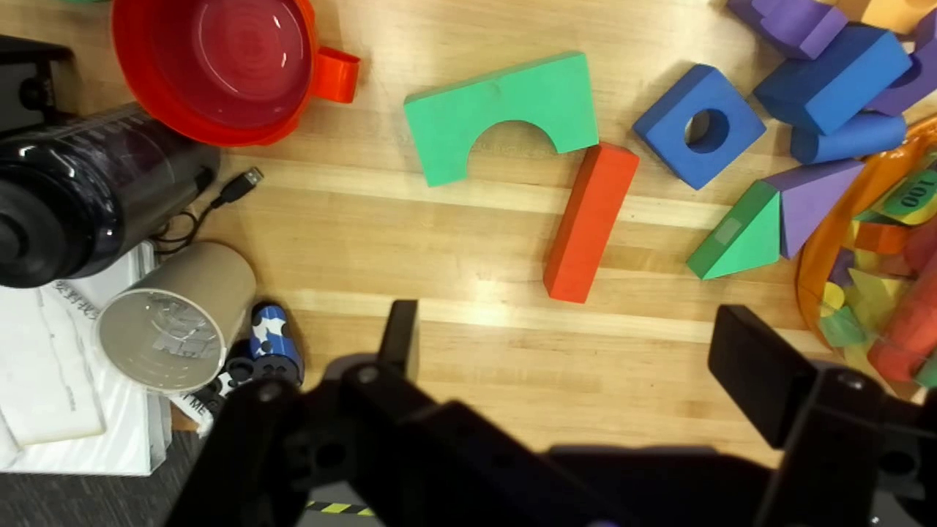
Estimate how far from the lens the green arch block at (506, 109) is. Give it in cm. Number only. 44
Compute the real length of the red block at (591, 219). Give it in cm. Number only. 15
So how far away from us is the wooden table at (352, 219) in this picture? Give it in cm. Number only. 51
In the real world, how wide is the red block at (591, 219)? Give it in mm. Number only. 47
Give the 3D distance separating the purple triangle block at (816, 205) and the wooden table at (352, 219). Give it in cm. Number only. 43
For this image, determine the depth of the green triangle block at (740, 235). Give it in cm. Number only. 50
